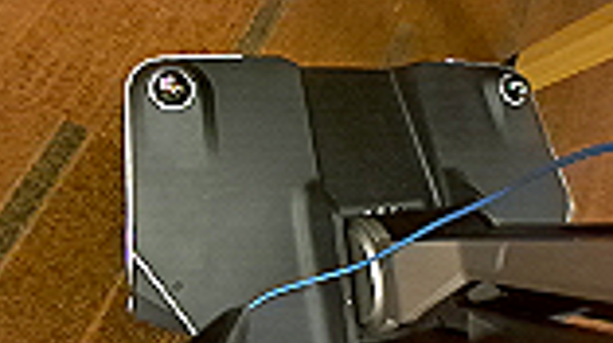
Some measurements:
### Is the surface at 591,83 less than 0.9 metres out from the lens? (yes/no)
No

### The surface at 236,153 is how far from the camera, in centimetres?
43.9

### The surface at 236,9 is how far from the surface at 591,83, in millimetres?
1124

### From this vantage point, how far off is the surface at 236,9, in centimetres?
80.4

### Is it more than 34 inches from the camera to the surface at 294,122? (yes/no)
No

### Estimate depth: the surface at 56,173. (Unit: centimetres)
64.0

